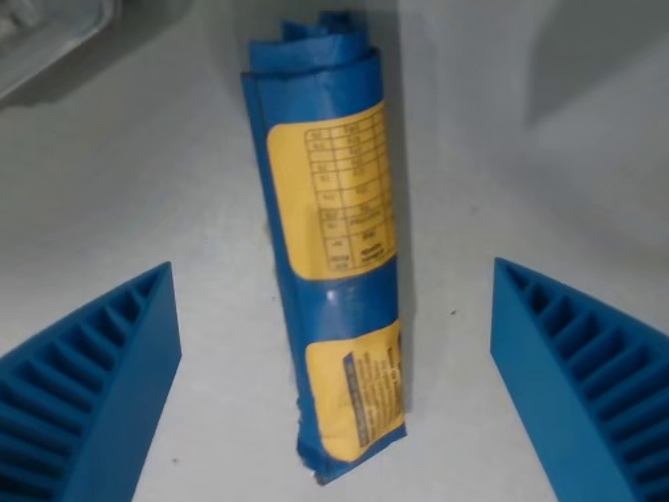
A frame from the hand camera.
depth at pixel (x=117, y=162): 10.0 in.
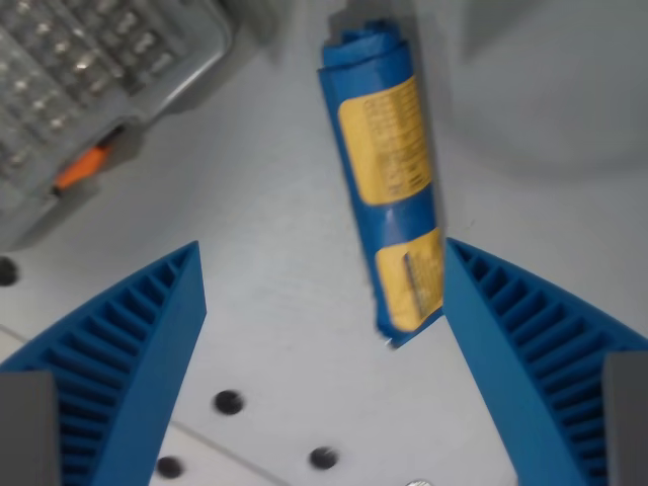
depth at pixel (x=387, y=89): 9.9 in.
